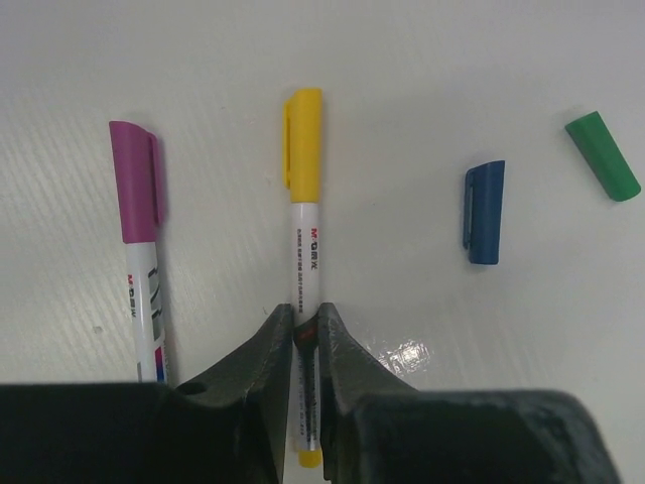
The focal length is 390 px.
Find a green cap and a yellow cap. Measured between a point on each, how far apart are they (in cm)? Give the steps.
Green cap: at (588, 131), depth ≈ 16.1 cm
Yellow cap: at (303, 110), depth ≈ 14.2 cm
Difference across the image ≈ 11.7 cm
Depth difference = 16.1 − 14.2 = 1.9 cm
Straight-line distance = √(difference across the image² + depth difference²) = √(11.7² + 1.9²) = 11.9 cm
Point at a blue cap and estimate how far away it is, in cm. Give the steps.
Position in the image: (485, 178)
Edge pixels: (478, 263), (485, 163)
Size in pixels = √((485 − 478)² + (263 − 163)²) = 100 px
Actual size ≈ 3.9 cm
Depth = focal length × actual size ÷ size in pixels = 390 × 3.9 ÷ 100 = 15.2 cm
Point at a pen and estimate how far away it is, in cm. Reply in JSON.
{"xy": [135, 150], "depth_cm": 13.2}
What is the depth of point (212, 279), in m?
0.147
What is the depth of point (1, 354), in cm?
13.6
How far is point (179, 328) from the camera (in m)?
0.145
